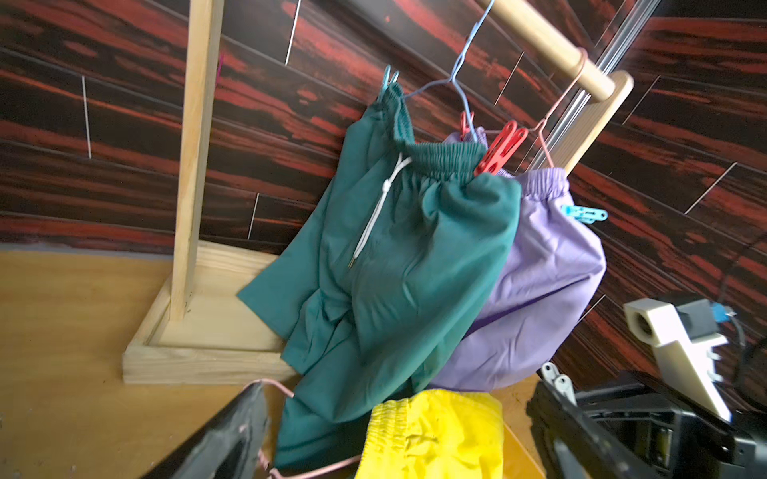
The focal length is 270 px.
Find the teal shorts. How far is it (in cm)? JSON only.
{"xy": [371, 323], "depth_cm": 34.6}
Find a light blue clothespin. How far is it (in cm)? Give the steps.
Location: (587, 215)
Opposite edges: (563, 211), (606, 218)
Size in the image = √((606 - 563)² + (218 - 211)²) = 44 px
Physical size ≈ 5.4 cm
Distance from the camera = focal length × physical size / size in the image = 270 × 5.4 / 44 = 33.1 cm
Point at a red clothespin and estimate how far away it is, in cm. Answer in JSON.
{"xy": [512, 135], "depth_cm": 25.1}
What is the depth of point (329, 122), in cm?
50.2
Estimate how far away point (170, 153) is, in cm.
43.0
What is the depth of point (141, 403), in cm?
32.9
